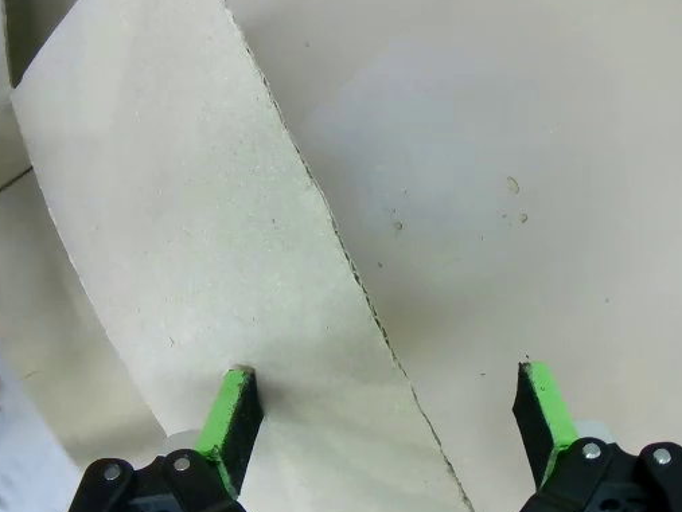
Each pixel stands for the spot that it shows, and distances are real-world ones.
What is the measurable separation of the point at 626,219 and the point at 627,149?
4.9cm

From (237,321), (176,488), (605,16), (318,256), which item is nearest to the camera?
(176,488)

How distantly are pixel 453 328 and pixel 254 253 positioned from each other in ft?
0.670

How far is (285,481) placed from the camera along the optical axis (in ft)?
0.486

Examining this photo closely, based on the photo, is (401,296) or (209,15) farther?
(401,296)

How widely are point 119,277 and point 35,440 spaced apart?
24.7 centimetres

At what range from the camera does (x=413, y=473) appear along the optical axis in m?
0.124

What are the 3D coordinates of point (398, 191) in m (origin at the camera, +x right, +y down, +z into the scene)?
(0.034, -0.038, 0.285)

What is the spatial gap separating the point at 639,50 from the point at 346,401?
319mm

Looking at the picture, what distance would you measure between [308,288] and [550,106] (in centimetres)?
24.0

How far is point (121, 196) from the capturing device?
143mm

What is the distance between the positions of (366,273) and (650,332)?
22.0 cm

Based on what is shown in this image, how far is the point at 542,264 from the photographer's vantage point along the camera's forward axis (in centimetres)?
29.5

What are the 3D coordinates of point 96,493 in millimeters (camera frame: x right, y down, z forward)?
(-51, 50, 84)

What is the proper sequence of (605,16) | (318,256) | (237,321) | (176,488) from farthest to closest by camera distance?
1. (605,16)
2. (237,321)
3. (318,256)
4. (176,488)

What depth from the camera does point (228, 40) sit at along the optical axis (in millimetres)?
106

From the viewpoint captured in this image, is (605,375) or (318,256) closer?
(318,256)

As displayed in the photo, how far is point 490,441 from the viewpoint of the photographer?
0.312m

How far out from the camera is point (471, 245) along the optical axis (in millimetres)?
291

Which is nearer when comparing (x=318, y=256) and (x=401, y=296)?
(x=318, y=256)

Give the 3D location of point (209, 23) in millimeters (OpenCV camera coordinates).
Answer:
(-33, -56, 106)

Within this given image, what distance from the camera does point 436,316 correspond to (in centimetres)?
29.7

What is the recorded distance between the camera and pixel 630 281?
0.300m
